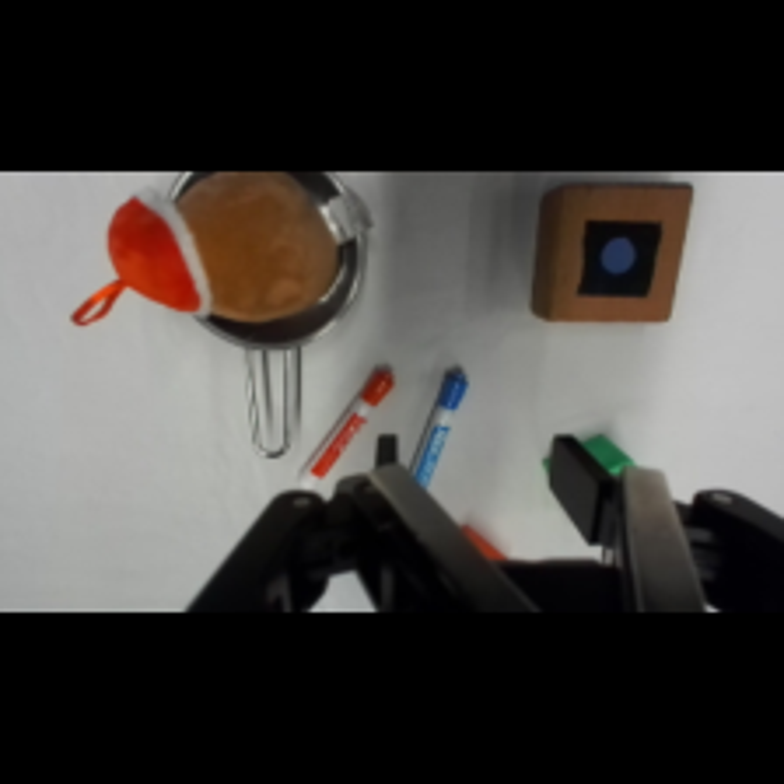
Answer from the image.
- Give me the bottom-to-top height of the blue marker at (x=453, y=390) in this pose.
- 0.016m
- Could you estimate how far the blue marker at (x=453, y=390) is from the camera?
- 0.335m
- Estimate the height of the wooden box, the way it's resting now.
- 0.039m
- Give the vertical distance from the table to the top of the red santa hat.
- 0.094m
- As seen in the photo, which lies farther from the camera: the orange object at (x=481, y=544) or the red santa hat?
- the orange object
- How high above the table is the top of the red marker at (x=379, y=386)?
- 0.016m
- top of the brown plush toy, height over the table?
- 0.094m
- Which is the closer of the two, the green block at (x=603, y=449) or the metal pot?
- the metal pot
